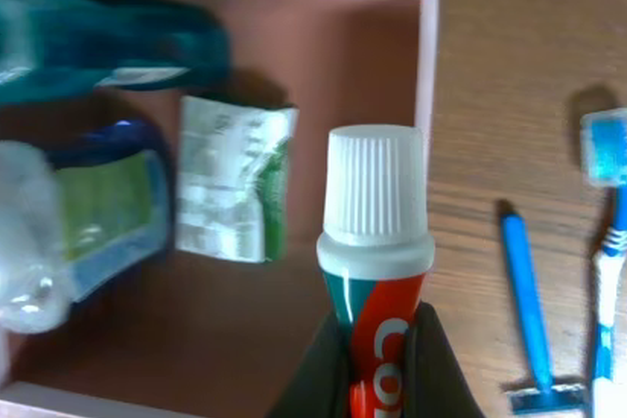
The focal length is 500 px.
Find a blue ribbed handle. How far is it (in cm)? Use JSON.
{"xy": [515, 227], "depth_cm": 25.9}
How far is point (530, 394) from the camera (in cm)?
27.6
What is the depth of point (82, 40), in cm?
16.3
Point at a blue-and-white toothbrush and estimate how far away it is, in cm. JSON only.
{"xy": [609, 126], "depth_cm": 23.8}
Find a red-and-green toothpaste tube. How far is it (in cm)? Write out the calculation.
Position in the image: (376, 245)
Edge pixels: (324, 277), (423, 277)
Size in pixels = 423 - 324 = 99 px
Real size ~ 1.6 cm
Distance from the camera = focal length * real size / size in pixels = 500 * 1.6 / 99 = 8.1 cm
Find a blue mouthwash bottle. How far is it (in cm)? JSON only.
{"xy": [0, 43], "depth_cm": 14.3}
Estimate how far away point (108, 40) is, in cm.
17.5
